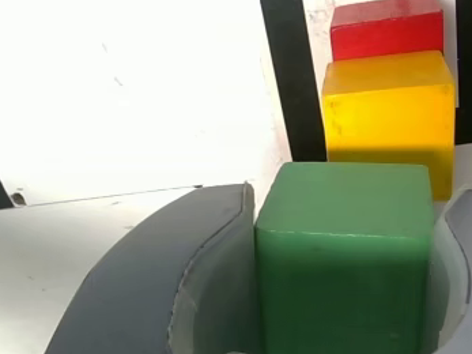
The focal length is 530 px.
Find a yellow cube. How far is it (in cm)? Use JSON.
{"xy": [388, 105], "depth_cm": 16.4}
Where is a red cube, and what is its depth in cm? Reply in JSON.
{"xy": [393, 26], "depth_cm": 18.6}
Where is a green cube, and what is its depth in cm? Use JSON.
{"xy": [343, 228], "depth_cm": 11.3}
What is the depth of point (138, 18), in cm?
24.0
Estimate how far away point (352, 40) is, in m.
0.191
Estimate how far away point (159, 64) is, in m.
0.250
